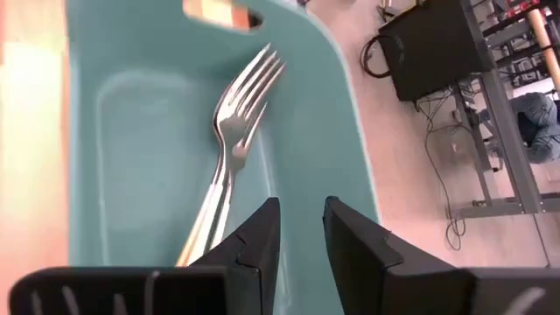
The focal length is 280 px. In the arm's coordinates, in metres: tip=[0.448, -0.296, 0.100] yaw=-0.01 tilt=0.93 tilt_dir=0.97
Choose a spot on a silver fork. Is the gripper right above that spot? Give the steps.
Silver fork: pixel (241, 106)
Spot straight below the gripper: (217, 228)
Gap right in the image ≈ 0.003 m
Gap up in the image ≈ 0.078 m
Image right, in the arm's axes = (cos(yaw), sin(yaw)) = (cos(-0.01), sin(-0.01)) = (1.000, -0.010)
Image up, in the arm's axes = (-sin(yaw), cos(yaw)) = (0.010, 1.000)
Move = gap right × image right + gap up × image up = 0.003 × (1.000, -0.010) + 0.078 × (0.010, 1.000) = (0.004, 0.078) m
Goal = tip + move = (0.448, -0.296) + (0.004, 0.078) = (0.452, -0.218) m
Distance to move = √(0.004² + 0.078²) = 0.078 m
Lined up (within 0.02 m)? 0.078 ≥ 0.02, so no
